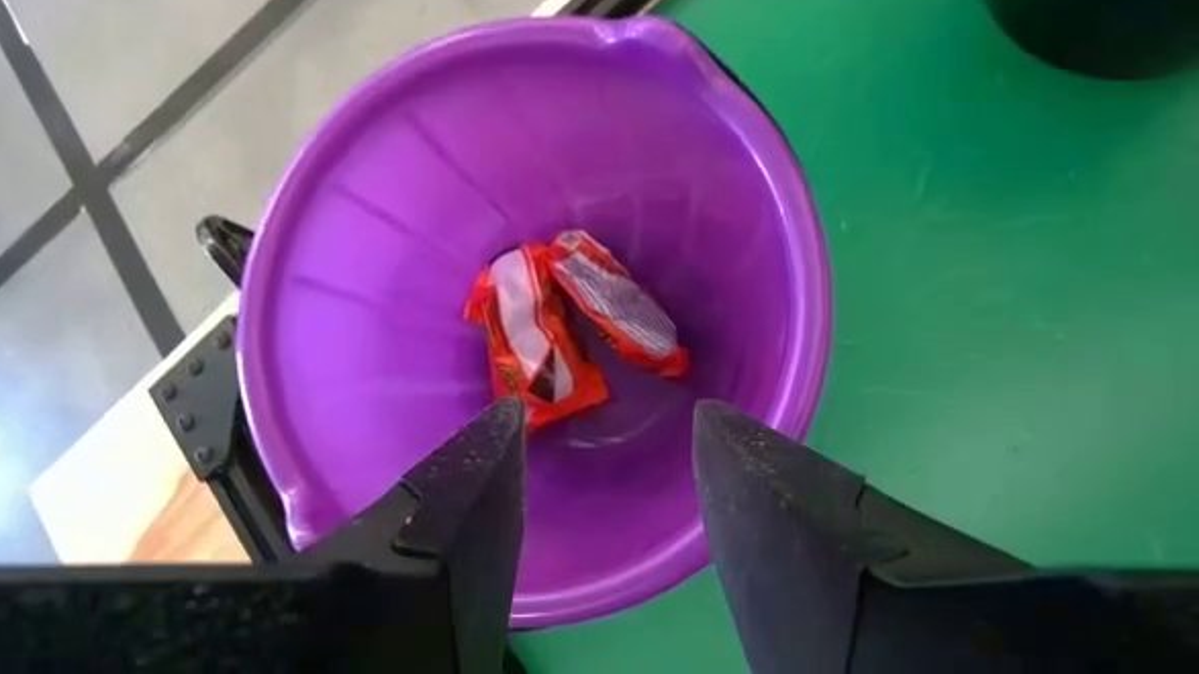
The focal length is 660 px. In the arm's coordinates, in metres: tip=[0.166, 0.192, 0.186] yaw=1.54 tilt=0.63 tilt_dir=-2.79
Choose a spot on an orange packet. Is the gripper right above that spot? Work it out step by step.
Orange packet: pixel (542, 370)
Going straight down, the gripper lands at: (692, 453)
Offset right in the picture ≈ -0.058 m
Offset up in the picture ≈ 0.033 m
Picture right, in the arm's axes = (cos(yaw), sin(yaw)) = (cos(1.54), sin(1.54)) = (0.031, 1.000)
Picture up, in the arm's axes = (-sin(yaw), cos(yaw)) = (-1.000, 0.031)
Move = offset right × picture right + offset up × picture up = -0.058 × (0.031, 1.000) + 0.033 × (-1.000, 0.031) = (-0.035, -0.057) m
Goal = tip + move = (0.166, 0.192) + (-0.035, -0.057) = (0.131, 0.135) m
Length of the move = √((-0.035)² + (-0.057)²) = 0.067 m
Lined up (within 0.02 m)? 0.067 ≥ 0.02, so no
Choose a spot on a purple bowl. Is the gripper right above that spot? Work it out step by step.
Purple bowl: pixel (548, 125)
Going straight down, the gripper lands at: (692, 453)
Offset right in the picture ≈ -0.036 m
Offset up in the picture ≈ 0.108 m
Picture right, in the arm's axes = (cos(yaw), sin(yaw)) = (cos(1.54), sin(1.54)) = (0.031, 1.000)
Picture up, in the arm's axes = (-sin(yaw), cos(yaw)) = (-1.000, 0.031)
Move = offset right × picture right + offset up × picture up = -0.036 × (0.031, 1.000) + 0.108 × (-1.000, 0.031) = (-0.109, -0.033) m
Goal = tip + move = (0.166, 0.192) + (-0.109, -0.033) = (0.057, 0.159) m
Length of the move = √((-0.109)² + (-0.033)²) = 0.114 m
Lined up (within 0.02 m)? 0.114 ≥ 0.02, so no
